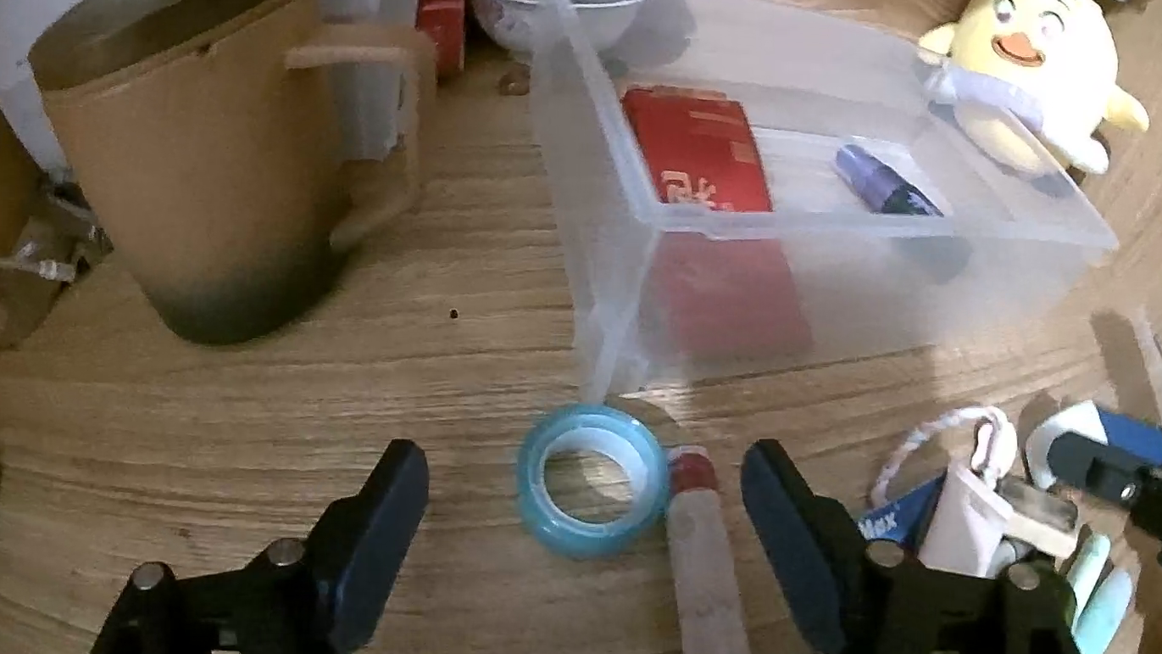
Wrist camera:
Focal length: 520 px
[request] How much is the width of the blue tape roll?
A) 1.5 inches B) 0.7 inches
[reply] A
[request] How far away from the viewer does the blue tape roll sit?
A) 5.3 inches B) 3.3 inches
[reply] A
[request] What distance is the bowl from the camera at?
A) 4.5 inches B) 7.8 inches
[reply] B
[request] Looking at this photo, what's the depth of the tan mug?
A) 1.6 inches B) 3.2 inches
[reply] B
